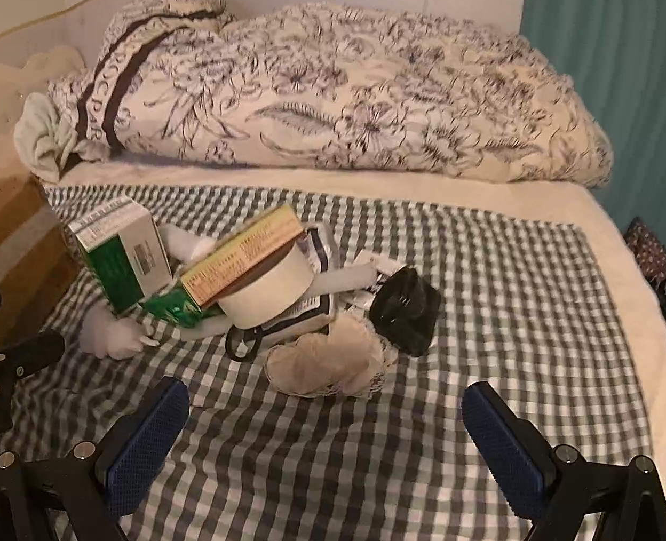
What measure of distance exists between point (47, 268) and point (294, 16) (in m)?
0.635

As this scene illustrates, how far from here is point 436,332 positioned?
288mm

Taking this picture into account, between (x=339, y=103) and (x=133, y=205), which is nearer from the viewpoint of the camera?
(x=133, y=205)

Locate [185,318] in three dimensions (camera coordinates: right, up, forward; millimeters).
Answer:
(-127, -41, 261)

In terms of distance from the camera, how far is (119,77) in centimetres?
43.4

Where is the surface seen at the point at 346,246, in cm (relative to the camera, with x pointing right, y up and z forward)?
(1.5, 2.7, 37.0)

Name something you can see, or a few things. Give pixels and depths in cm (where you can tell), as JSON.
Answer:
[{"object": "checked cloth", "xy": [353, 487], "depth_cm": 18.6}, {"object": "floral quilt", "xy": [328, 93], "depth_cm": 45.5}, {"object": "teal curtain", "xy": [647, 88]}, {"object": "beige cloth wad", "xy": [328, 366], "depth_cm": 23.8}, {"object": "white figurine", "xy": [115, 339], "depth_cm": 24.2}]

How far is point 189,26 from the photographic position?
542 millimetres

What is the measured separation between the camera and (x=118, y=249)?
10.31 inches

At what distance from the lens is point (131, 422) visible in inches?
2.82

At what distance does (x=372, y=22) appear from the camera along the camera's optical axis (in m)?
0.556

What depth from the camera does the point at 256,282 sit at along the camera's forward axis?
228mm

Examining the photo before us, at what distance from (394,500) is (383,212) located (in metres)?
0.325

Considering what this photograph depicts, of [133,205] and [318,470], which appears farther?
[133,205]

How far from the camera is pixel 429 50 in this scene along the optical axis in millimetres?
558

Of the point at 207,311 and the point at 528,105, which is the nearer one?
the point at 207,311

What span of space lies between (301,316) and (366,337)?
5.4 centimetres

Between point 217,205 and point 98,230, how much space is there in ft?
0.645
